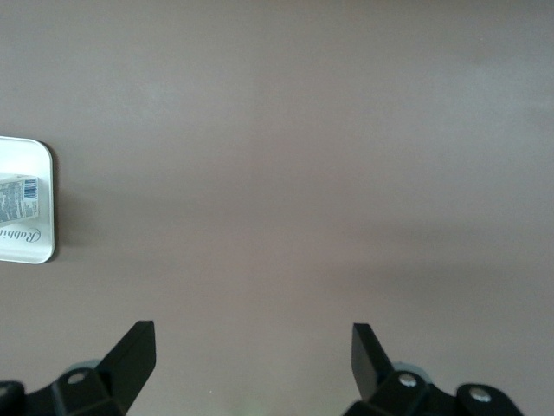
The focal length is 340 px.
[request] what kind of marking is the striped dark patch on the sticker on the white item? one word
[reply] barcode
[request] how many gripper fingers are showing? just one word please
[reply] two
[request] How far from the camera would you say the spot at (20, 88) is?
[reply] Approximately 54.9 cm
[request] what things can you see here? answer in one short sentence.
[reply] a white rounded container with a label, a plain greyish surface and two black gripper fingers.
